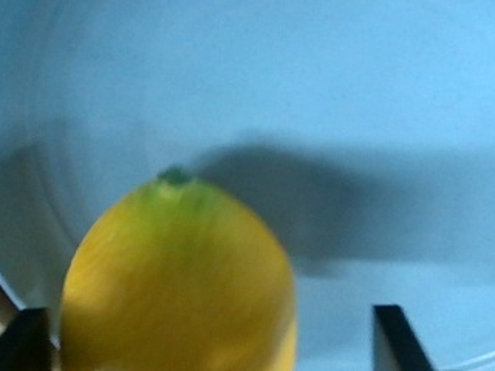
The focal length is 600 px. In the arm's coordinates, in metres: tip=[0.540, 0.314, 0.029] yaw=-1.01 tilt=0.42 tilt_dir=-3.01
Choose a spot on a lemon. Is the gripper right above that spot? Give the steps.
Lemon: pixel (178, 316)
Where the gripper would land: (213, 319)
Gap right in the image ≈ -0.003 m
Gap up in the image ≈ 0.023 m
Image right, in the arm's axes = (cos(yaw), sin(yaw)) = (cos(-1.01), sin(-1.01)) = (0.532, -0.847)
Image up, in the arm's axes = (-sin(yaw), cos(yaw)) = (0.847, 0.532)
Move = gap right · image right + gap up · image up = -0.003 · (0.532, -0.847) + 0.023 · (0.847, 0.532) = (0.018, 0.015) m
Goal = tip + move = (0.540, 0.314) + (0.018, 0.015) = (0.558, 0.329) m
Distance to move = √(0.018² + 0.015²) = 0.023 m
Lined up (within 0.02 m)? 0.023 ≥ 0.02, so no
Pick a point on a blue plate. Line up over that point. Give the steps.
Blue plate: pixel (406, 14)
Where the gripper would land: (213, 319)
Gap right in the image ≈ 0.044 m
Gap up in the image ≈ 0.080 m
Image right, in the arm's axes = (cos(yaw), sin(yaw)) = (cos(-1.01), sin(-1.01)) = (0.532, -0.847)
Image up, in the arm's axes = (-sin(yaw), cos(yaw)) = (0.847, 0.532)
Move = gap right · image right + gap up · image up = 0.044 · (0.532, -0.847) + 0.080 · (0.847, 0.532) = (0.091, 0.005) m
Goal = tip + move = (0.540, 0.314) + (0.091, 0.005) = (0.631, 0.319) m
Distance to move = √(0.091² + 0.005²) = 0.091 m
Already lined up (within 0.02 m)? 0.091 ≥ 0.02, so no
